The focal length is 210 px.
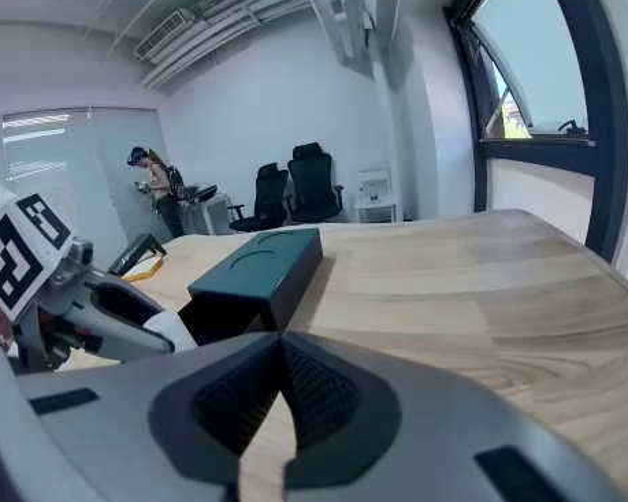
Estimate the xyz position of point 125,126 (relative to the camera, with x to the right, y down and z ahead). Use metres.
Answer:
(-2.518, -1.673, 1.810)

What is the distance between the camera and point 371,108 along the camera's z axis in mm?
2002

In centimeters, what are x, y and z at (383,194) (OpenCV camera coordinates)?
(78.6, -61.2, 223.5)

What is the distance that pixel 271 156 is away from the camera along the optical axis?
2.452 m

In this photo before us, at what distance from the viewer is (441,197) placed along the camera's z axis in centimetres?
126.6

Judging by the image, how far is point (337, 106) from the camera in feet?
6.744

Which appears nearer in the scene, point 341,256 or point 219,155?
point 341,256

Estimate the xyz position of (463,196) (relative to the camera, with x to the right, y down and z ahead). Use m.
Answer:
(1.001, -0.341, 1.228)

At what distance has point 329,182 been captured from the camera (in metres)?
2.313

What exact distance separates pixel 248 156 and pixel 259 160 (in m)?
0.175

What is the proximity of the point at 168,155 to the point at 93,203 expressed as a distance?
4.732ft

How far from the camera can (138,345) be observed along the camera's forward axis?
13.0 centimetres

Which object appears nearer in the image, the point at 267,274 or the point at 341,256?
the point at 267,274

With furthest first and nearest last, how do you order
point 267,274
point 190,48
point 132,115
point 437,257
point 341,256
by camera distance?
point 132,115, point 190,48, point 341,256, point 437,257, point 267,274

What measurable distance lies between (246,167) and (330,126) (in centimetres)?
123.0

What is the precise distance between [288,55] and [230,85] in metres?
0.870

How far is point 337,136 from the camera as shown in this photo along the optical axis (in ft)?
7.242

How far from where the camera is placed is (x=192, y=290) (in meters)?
0.279

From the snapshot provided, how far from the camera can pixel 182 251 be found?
69.8 cm

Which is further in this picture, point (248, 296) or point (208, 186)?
point (208, 186)

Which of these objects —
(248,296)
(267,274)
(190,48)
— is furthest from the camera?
(190,48)

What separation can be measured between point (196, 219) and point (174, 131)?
1.495m

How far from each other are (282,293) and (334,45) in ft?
7.482
